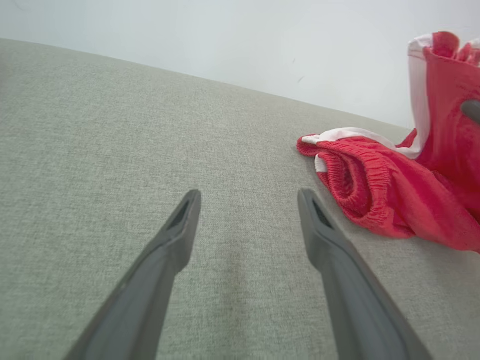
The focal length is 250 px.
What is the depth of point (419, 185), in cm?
18.9
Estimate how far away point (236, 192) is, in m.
0.189
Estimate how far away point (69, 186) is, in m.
0.152
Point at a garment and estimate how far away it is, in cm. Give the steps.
Position in the image: (443, 188)
Endpoints: (400, 237), (460, 48)
Span in the image = √((460 - 400)² + (237 - 48)²) = 198 px
Actual span ≈ 15.8 cm
Depth = focal length · actual span / span in the image = 250 · 15.8 / 198 = 19.9 cm
